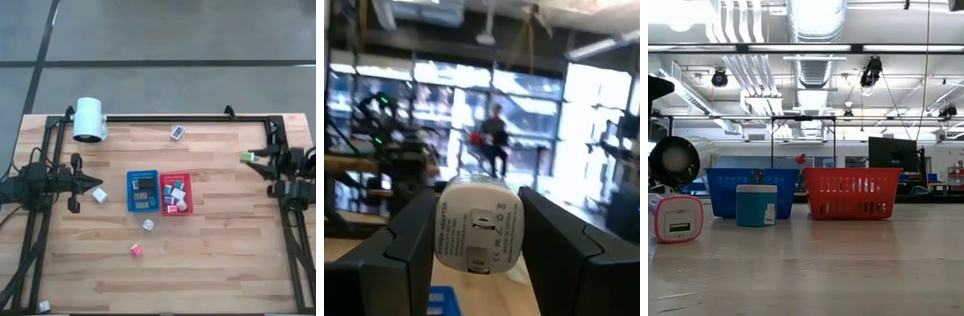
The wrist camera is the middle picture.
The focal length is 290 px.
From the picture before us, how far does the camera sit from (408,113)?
13.931ft

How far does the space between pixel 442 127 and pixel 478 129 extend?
0.570 metres

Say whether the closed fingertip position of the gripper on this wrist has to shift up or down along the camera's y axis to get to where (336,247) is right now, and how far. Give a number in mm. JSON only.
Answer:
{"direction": "down", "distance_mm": 204}

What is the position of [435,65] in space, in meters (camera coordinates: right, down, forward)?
(-0.698, -1.390, 4.239)

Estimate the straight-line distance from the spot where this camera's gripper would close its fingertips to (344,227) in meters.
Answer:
0.732

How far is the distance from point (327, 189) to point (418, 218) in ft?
6.076

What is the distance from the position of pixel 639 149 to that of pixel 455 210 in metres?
4.107

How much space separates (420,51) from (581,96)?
103.61 inches

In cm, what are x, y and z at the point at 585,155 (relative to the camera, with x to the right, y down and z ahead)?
(167.9, -3.8, 489.5)

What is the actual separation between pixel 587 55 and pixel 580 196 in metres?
2.189

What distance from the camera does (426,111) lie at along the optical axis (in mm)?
4308

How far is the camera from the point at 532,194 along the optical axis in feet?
0.330

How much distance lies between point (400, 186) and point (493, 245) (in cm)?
50.9

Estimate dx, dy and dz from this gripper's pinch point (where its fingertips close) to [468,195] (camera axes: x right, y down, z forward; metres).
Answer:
(-0.005, -0.005, -0.013)

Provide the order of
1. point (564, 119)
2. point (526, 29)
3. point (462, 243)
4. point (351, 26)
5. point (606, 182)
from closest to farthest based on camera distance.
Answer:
point (462, 243)
point (351, 26)
point (606, 182)
point (526, 29)
point (564, 119)

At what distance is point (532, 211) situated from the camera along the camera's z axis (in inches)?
3.53

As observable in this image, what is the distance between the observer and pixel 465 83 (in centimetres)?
438.1

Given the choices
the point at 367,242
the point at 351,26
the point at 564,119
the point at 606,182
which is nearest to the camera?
the point at 367,242

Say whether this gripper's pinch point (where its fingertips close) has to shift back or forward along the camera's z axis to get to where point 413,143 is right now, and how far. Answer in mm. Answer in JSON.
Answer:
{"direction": "forward", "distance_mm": 546}

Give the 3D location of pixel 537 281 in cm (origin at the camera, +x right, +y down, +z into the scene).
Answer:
(1.6, 3.7, 8.8)

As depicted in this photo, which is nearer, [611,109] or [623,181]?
[623,181]

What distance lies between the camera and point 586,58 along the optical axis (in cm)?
467.1

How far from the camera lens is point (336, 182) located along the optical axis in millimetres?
1690

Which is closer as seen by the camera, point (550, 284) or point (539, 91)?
point (550, 284)

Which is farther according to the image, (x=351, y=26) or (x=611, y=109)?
(x=611, y=109)

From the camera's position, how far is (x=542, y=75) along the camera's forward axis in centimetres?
458.2

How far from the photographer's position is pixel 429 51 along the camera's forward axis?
4.178 meters
